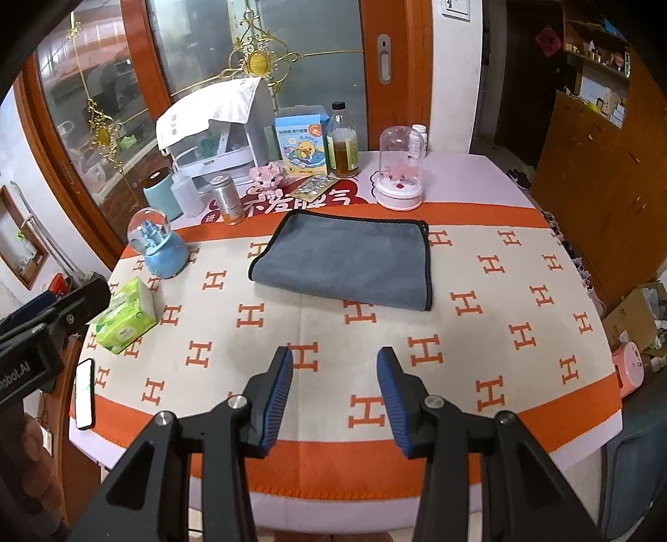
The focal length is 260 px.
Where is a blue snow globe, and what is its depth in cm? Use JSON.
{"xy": [151, 236], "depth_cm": 40.5}
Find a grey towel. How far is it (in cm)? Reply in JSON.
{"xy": [378, 262], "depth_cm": 41.6}
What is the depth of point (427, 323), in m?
0.356
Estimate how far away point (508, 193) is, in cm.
54.1
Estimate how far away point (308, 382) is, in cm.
32.3
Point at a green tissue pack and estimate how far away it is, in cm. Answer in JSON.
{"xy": [128, 317], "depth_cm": 34.3}
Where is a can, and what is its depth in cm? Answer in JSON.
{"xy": [230, 206], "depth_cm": 50.3}
